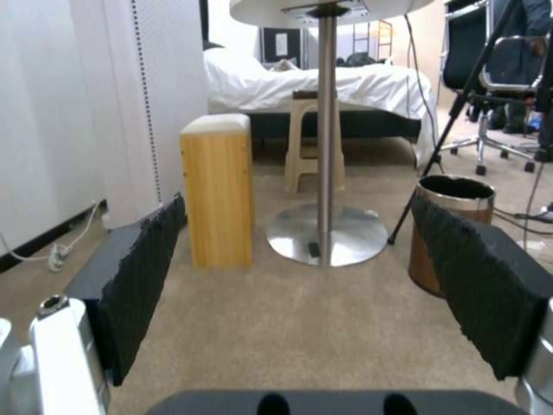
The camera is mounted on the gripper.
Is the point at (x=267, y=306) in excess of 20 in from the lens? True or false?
true
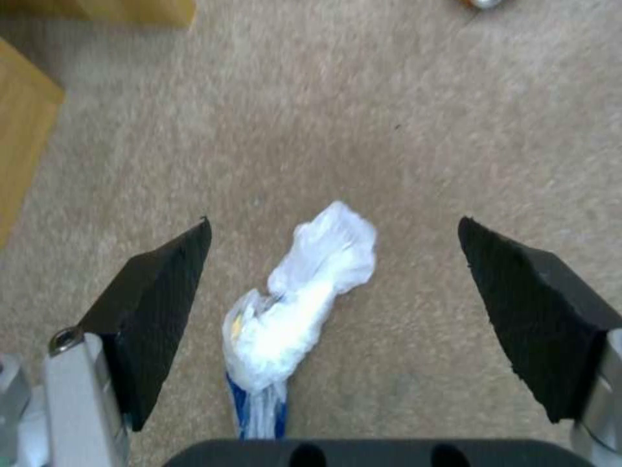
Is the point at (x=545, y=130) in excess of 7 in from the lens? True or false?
true
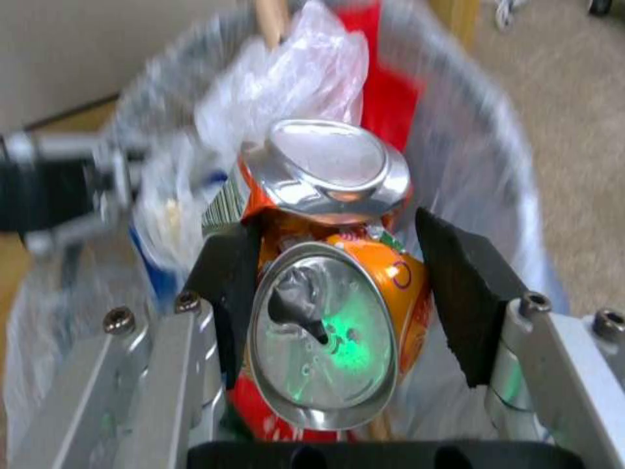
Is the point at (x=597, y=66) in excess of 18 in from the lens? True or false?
true
